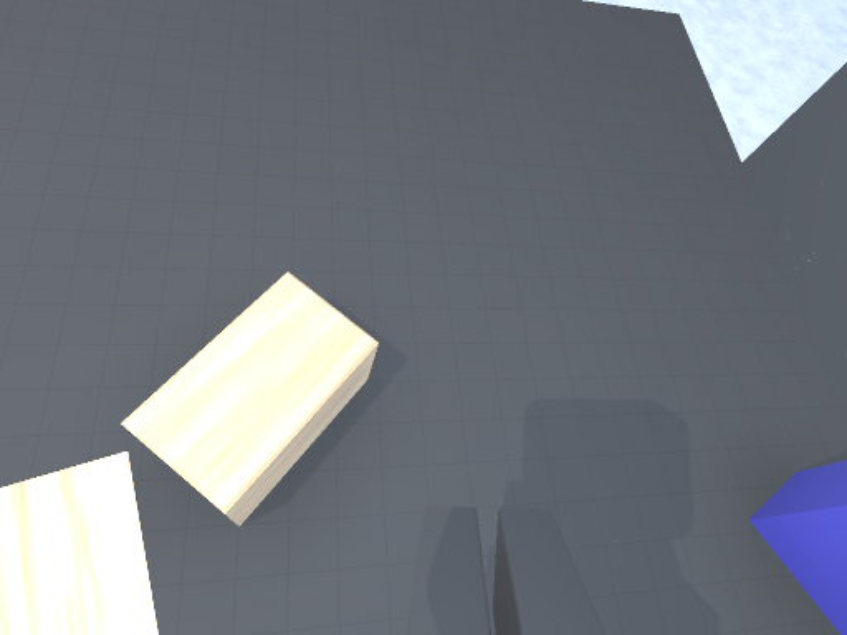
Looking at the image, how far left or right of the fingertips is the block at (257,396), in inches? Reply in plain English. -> For the fingers to line up with the block at (257,396), the hand should shift 2.6 inches to the left.
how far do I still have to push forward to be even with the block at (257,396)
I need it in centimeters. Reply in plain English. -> The forward distance from the fingertips along the gripper's pointing direction to the block at (257,396) is 7.6 centimeters.
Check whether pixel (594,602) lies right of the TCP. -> Yes.
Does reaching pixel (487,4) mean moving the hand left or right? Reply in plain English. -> To bring the tool in line with pixel (487,4), nudge it right.
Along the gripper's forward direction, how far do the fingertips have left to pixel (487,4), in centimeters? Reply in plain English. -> Along the gripper's pointing direction, pixel (487,4) lies ahead of the fingertips by 30.2 centimeters.
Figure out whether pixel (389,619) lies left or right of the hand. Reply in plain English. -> Relative to my fingers, pixel (389,619) is on my left.
